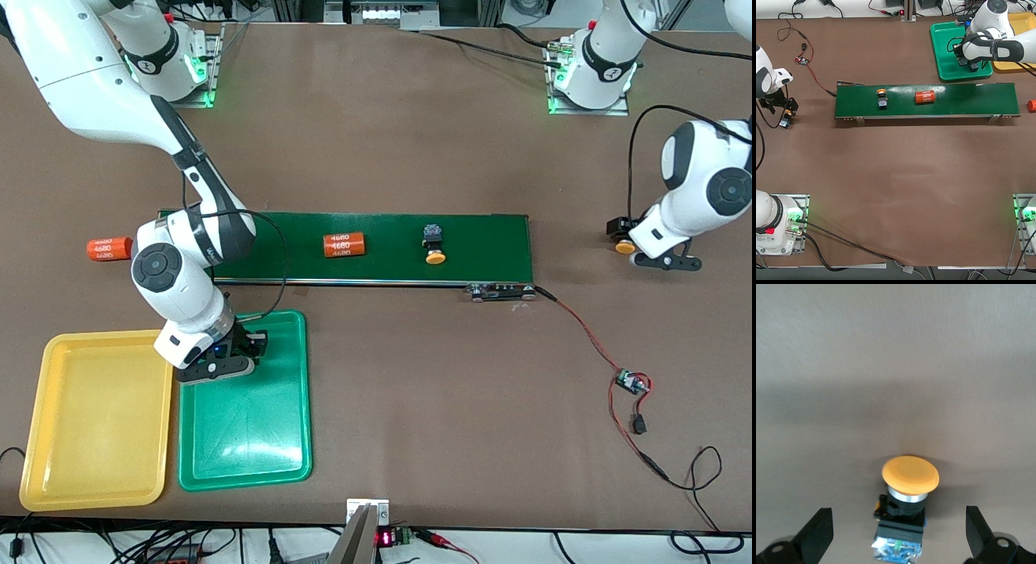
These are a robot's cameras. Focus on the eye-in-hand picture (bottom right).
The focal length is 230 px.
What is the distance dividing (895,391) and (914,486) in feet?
0.21

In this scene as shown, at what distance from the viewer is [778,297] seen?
146 millimetres

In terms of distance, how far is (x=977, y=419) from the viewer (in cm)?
15.5

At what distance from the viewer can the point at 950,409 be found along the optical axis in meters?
0.15

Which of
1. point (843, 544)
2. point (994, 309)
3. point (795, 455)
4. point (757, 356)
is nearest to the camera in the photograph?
point (994, 309)

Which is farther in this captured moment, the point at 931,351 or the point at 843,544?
the point at 843,544

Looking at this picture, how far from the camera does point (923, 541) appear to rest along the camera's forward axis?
195 millimetres

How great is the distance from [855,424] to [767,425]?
67 millimetres

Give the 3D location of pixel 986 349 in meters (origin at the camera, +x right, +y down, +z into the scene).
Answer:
(0.058, -0.047, 0.140)

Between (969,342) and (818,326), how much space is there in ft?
0.32

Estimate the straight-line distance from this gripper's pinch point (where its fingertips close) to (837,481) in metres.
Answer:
0.06

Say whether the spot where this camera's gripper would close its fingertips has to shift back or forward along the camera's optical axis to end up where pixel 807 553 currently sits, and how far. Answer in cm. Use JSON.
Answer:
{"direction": "back", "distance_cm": 4.6}

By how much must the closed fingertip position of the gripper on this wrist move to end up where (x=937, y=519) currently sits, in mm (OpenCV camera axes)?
(31, 17, 23)

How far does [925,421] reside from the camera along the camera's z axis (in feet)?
0.53

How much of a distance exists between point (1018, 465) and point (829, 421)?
144mm

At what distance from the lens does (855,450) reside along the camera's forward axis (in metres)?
0.17

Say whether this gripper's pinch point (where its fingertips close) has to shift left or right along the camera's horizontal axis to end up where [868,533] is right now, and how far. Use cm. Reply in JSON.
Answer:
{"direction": "left", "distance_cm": 2.8}

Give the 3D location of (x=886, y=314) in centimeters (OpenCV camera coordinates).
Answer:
(-0.5, -6.8, 14.1)

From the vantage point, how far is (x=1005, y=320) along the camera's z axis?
13.3 centimetres

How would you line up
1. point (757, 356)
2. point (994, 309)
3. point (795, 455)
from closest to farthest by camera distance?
1. point (994, 309)
2. point (757, 356)
3. point (795, 455)

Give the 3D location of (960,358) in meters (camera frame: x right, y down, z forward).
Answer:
(0.042, -0.043, 0.144)

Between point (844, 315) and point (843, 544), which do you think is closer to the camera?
point (844, 315)

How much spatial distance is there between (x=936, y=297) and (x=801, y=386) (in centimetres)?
10.6

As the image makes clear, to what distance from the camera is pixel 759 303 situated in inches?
5.85

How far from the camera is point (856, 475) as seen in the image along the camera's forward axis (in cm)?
18.1

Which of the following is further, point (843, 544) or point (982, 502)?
point (843, 544)

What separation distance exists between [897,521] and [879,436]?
61 mm
